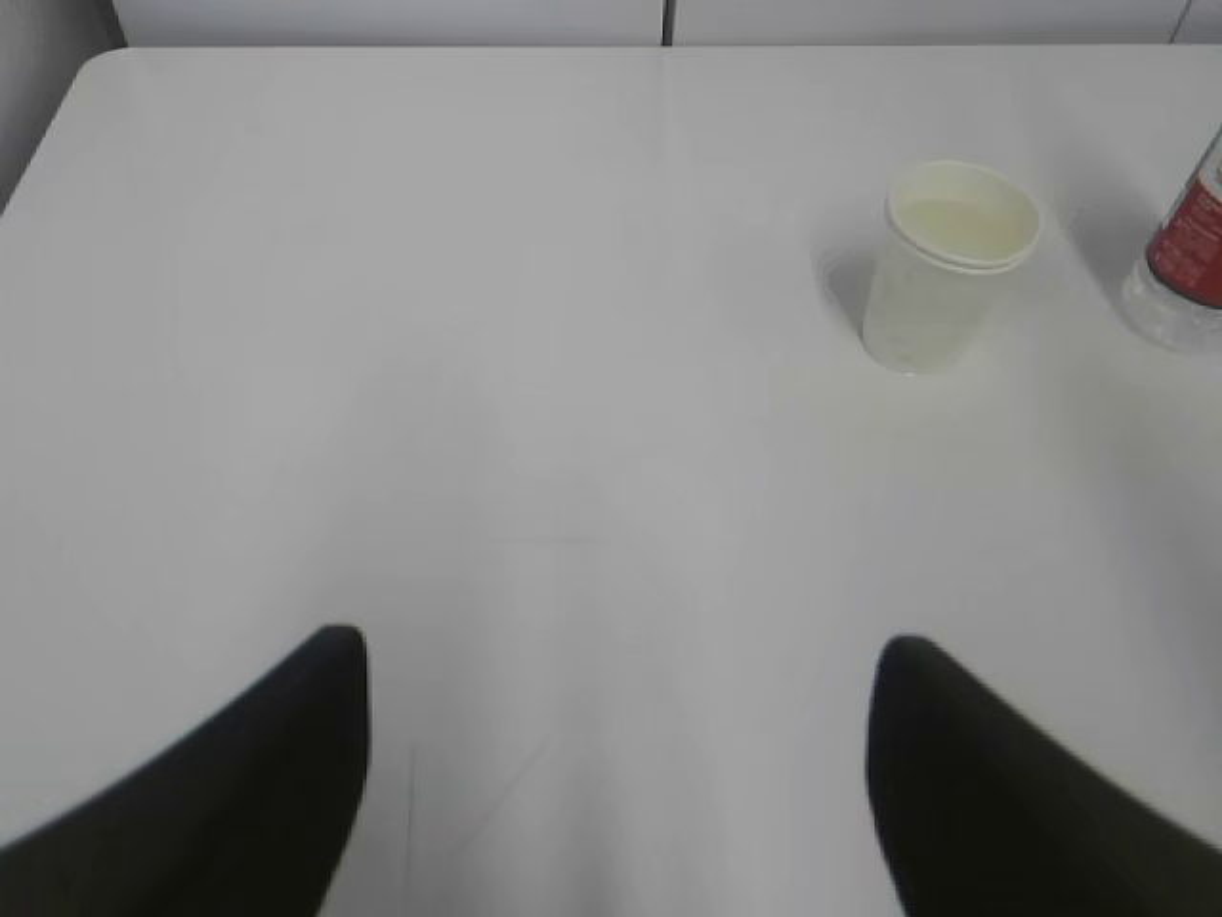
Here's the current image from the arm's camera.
(1) What is the longest dimension of the cup seen at (961, 220)? A rough figure will do.
Solution: 10 centimeters
(2) Before I do anything, I need to know how wide the cup seen at (961, 220) is. A rough figure will do.
Solution: 5 centimeters
(3) If you measured straight from the cup seen at (961, 220) to the bottle seen at (1173, 287) with a ruler, what would you get? A rough figure will do.
Solution: 12 centimeters
